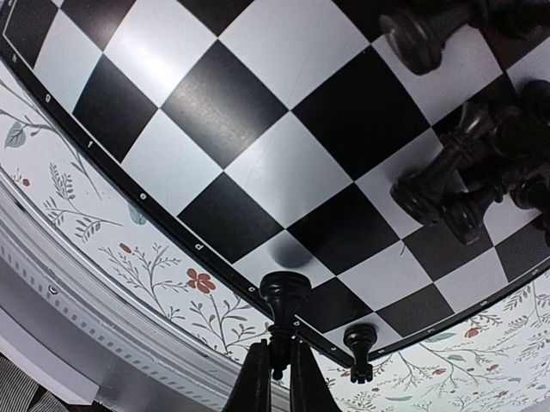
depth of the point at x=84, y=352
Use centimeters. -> 27.6
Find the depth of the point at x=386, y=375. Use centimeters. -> 19.2
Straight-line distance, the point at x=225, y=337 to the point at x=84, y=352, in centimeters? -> 23.7
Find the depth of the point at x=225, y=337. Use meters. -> 0.188
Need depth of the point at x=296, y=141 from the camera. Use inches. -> 3.6
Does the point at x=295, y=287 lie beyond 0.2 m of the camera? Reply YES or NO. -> NO
